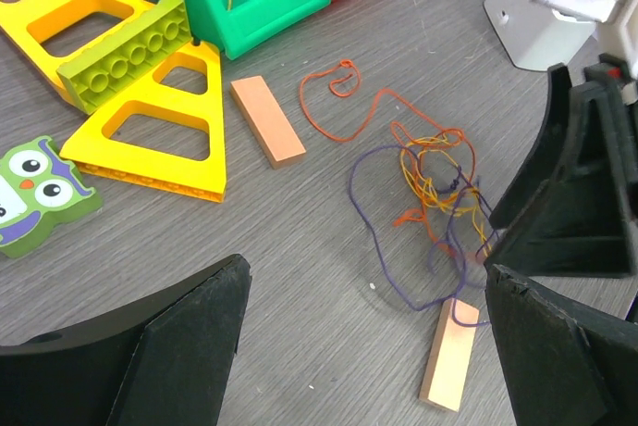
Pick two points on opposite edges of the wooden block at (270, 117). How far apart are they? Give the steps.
Real span ≈ 2.8 cm
Edges: (252, 129), (282, 111)
Span in pixels = √((282 − 252)² + (129 − 111)²) = 35 px
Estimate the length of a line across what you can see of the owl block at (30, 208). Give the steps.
Real span ≈ 4.9 cm
Edges: (0, 160), (48, 236)
Span in pixels = √((48 − 0)² + (236 − 160)²) = 90 px
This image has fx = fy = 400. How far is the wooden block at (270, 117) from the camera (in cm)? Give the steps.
Depth = focal length × real span ÷ span in pixels = 400 × 2.8 ÷ 35 = 32.0 cm
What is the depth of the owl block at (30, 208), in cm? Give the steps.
Depth = focal length × real span ÷ span in pixels = 400 × 4.9 ÷ 90 = 21.8 cm
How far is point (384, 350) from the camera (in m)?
0.278
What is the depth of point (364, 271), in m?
0.296
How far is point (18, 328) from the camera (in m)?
0.211
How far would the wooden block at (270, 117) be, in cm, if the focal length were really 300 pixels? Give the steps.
Depth = focal length × real span ÷ span in pixels = 300 × 2.8 ÷ 35 = 24.0 cm
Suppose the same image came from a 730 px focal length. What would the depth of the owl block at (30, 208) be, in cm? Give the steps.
Depth = focal length × real span ÷ span in pixels = 730 × 4.9 ÷ 90 = 39.7 cm
